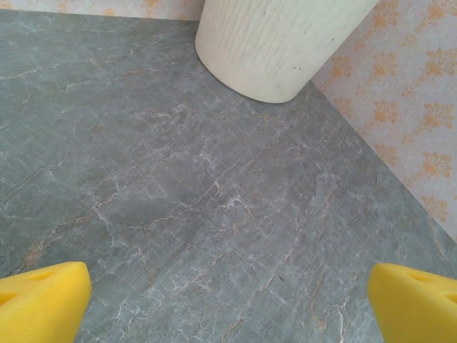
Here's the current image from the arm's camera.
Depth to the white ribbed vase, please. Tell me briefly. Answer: The camera sees the white ribbed vase at a depth of 397 mm.
